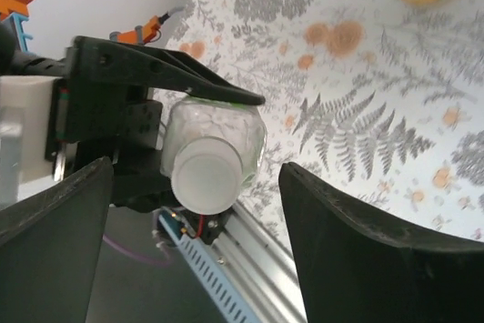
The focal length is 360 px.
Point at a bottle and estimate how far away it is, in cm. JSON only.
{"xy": [214, 140], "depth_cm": 16.3}
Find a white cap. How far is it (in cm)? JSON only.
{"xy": [206, 176], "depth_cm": 15.7}
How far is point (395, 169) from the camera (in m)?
0.362
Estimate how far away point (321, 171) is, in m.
0.422
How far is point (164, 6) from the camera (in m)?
0.768
